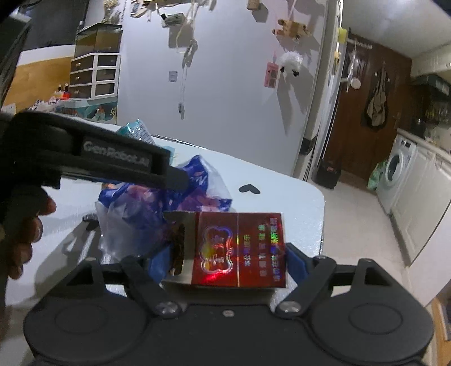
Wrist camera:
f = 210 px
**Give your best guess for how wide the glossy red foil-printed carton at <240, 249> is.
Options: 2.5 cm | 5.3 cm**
5.3 cm

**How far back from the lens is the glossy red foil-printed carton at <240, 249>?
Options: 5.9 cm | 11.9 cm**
11.9 cm

